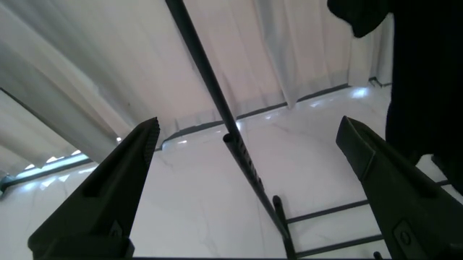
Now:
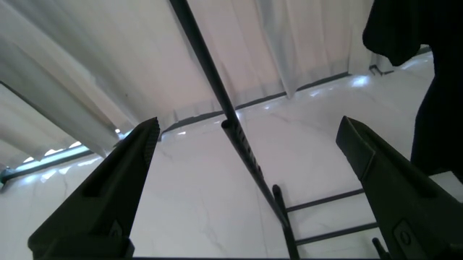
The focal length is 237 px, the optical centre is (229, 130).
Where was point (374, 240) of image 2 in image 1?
[375, 253]
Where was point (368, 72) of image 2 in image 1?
[368, 84]
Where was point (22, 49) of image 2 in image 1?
[27, 58]
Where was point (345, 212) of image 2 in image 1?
[346, 224]
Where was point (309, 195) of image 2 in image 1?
[310, 206]
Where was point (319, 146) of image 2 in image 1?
[320, 156]
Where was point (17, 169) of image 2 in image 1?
[17, 176]
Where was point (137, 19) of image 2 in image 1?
[141, 30]
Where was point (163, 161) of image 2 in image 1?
[164, 170]
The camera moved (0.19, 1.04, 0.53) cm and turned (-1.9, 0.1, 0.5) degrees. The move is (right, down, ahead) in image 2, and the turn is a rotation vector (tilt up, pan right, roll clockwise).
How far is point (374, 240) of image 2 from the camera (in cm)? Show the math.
In image 1: (375, 253)
Lens distortion: small
Without the rotation = (375, 253) rotated by (1.9, -0.1, -0.5) degrees = (373, 242)
Shift in y = 242 − 240 = 2 px, too small to triangulate
Estimated depth ≈ 86.8 cm
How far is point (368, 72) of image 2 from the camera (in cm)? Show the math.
In image 1: (368, 84)
Lens distortion: small
Without the rotation = (368, 84) rotated by (1.9, -0.1, -0.5) degrees = (368, 75)
Shift in y = 75 − 72 = 3 px, too small to triangulate
Estimated depth ≈ 136.7 cm
